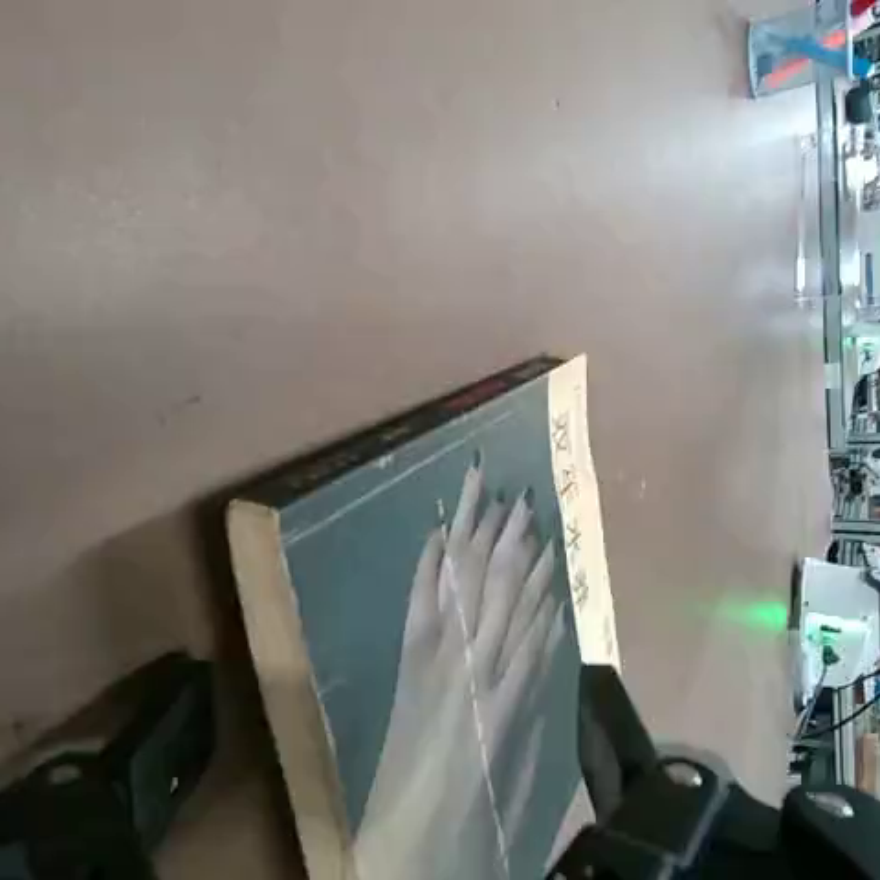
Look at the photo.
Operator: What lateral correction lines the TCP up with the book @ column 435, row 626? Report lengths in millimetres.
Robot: right 7 mm
